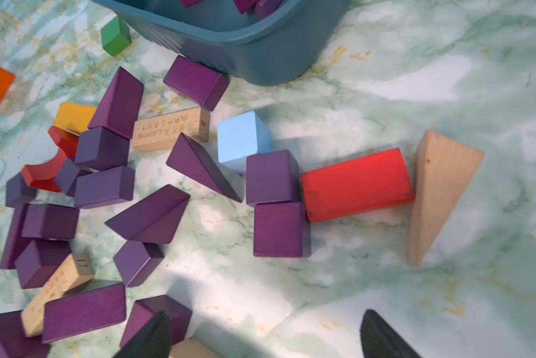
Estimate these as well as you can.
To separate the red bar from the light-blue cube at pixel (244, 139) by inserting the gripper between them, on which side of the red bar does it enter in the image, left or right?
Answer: left
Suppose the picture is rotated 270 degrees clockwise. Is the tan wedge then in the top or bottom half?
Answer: top
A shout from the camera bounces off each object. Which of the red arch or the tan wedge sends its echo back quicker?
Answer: the tan wedge
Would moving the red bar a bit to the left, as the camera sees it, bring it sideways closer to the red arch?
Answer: yes
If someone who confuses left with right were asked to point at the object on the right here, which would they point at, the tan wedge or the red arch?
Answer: the red arch
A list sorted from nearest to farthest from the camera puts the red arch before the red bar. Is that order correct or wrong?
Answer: wrong
